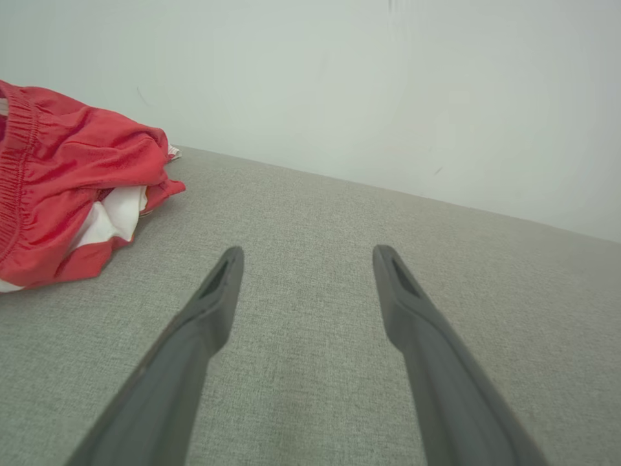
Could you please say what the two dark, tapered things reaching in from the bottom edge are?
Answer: They are the fingers of the gripper.
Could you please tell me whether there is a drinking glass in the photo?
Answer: No, there is no drinking glass in the photo.
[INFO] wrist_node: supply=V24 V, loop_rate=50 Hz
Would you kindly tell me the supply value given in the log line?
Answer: The supply value in the log line is V24 V.
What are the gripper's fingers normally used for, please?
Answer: Grasping and holding objects
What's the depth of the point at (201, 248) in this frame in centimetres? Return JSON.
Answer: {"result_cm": 26.5}
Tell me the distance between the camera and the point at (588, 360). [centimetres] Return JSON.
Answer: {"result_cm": 25.0}
